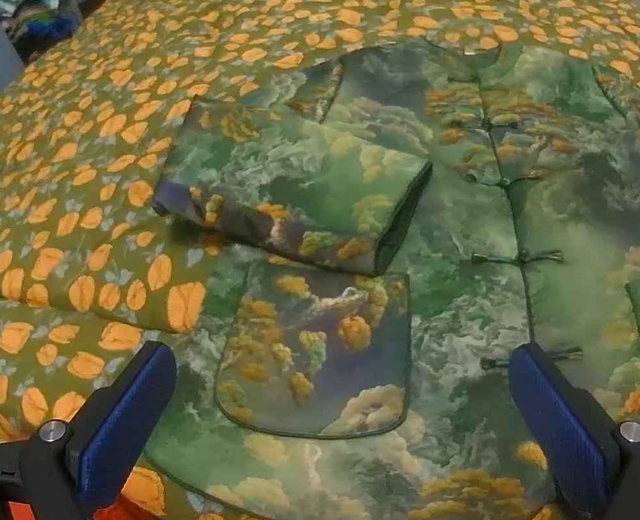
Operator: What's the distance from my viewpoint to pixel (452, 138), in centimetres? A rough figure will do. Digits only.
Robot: 40
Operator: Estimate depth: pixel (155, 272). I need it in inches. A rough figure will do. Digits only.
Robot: 14
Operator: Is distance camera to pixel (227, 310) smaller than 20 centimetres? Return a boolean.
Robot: false
